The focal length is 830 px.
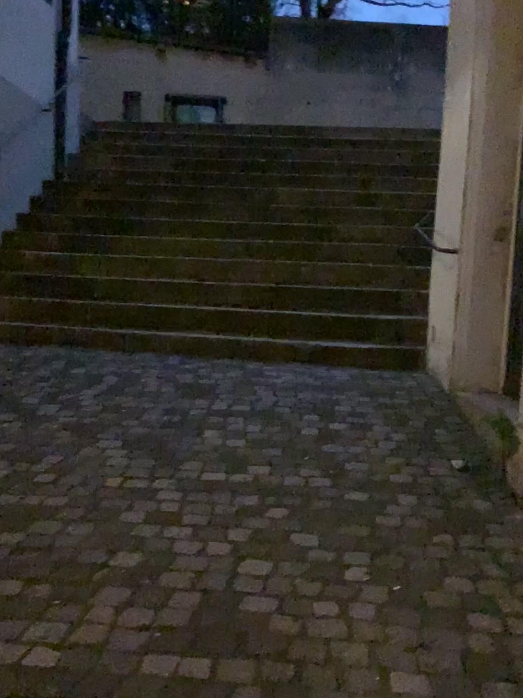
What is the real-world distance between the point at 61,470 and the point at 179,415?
83 cm

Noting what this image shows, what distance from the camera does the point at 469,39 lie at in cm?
421

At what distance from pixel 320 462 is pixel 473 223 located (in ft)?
5.15

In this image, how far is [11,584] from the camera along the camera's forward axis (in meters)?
2.33

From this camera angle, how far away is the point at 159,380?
458cm

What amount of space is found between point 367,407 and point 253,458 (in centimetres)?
93

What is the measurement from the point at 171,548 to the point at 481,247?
2352 mm

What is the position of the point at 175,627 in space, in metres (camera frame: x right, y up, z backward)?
(-0.22, -0.72, -2.12)

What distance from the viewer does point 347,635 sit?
210 cm

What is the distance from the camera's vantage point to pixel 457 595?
2.32 m

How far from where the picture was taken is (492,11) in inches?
156

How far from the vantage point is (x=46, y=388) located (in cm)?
436

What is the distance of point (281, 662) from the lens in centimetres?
197

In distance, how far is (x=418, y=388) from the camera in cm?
447

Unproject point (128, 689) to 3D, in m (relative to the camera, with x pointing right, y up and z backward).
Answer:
(-0.30, -0.77, -1.85)

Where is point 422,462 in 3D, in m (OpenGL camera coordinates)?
(0.67, -0.47, -3.40)
